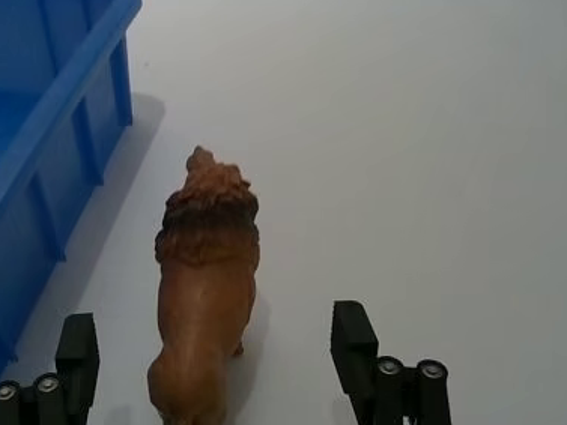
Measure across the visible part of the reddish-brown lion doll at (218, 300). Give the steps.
Actual size ≈ 3.0 cm
Opposite edges: (158, 297), (254, 302)
Size in pixels = √((254 − 158)² + (302 − 297)²) = 96 px
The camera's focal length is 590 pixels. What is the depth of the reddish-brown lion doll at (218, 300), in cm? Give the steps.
Depth = focal length × actual size ÷ size in pixels = 590 × 3.0 ÷ 96 = 18.4 cm
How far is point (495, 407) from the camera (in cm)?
20.3
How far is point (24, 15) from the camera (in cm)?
30.0
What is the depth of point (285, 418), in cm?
20.2
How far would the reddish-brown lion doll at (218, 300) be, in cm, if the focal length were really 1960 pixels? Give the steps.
Depth = focal length × actual size ÷ size in pixels = 1960 × 3.0 ÷ 96 = 61.2 cm
